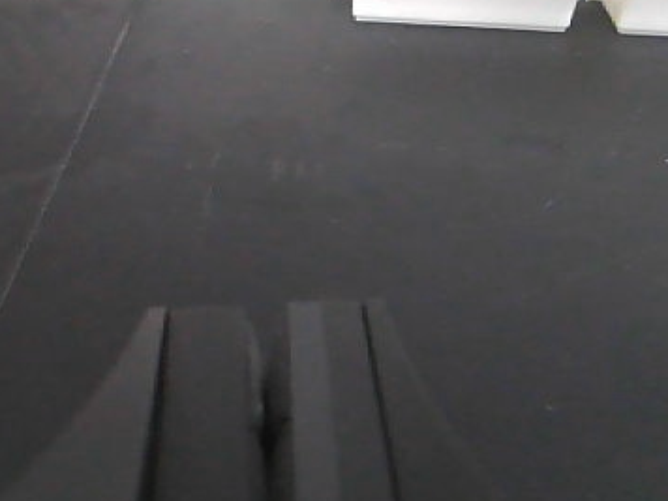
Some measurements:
The nearer to the camera, of point (124, 494) and point (220, 158), is point (124, 494).
Point (36, 124) has a depth from the camera of seventeen inches.
The z-distance from the camera to point (417, 32) is twenty-one inches.
